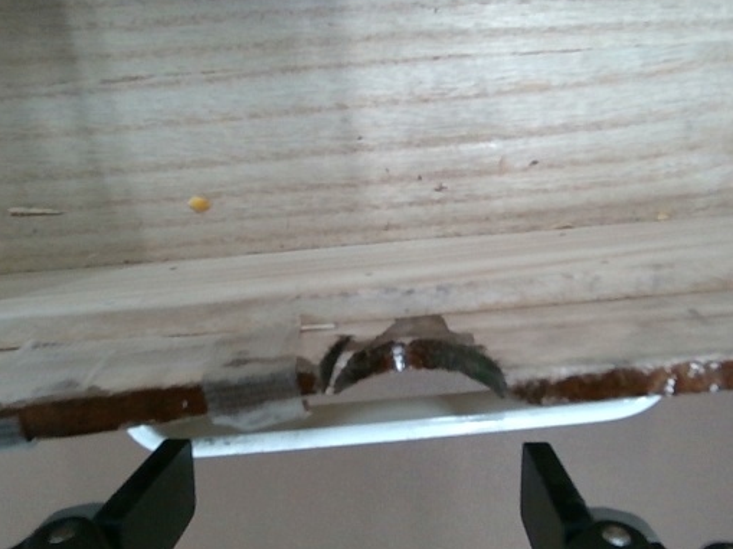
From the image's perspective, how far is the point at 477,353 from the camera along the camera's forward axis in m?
0.124

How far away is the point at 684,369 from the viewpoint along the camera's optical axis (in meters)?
0.116

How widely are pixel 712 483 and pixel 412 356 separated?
1.096ft

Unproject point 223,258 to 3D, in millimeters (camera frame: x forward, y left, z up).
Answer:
(184, 46, 5)

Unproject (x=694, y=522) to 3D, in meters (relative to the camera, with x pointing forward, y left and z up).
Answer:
(0.369, -0.223, -0.168)

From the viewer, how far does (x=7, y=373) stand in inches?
5.02

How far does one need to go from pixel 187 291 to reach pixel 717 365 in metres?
0.134

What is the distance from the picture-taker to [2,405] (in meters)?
0.116

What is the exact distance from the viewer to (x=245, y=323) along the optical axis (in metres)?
0.143

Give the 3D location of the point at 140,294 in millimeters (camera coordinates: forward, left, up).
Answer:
(160, 64, -6)

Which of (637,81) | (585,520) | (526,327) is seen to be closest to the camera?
(585,520)

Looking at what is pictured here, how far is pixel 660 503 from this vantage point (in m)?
0.361

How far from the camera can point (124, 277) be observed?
175mm

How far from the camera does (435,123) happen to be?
0.171 metres

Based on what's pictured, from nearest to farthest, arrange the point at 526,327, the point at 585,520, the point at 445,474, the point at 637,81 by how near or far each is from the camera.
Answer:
the point at 585,520
the point at 526,327
the point at 637,81
the point at 445,474

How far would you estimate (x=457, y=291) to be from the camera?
14.6 cm

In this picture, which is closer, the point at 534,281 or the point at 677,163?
the point at 534,281

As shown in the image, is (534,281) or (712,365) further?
(534,281)

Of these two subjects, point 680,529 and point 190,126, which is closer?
point 190,126

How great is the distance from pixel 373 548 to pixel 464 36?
1.087 ft

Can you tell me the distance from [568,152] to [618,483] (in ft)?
0.913

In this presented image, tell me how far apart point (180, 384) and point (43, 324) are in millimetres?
56

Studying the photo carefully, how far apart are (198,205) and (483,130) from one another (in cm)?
9.3
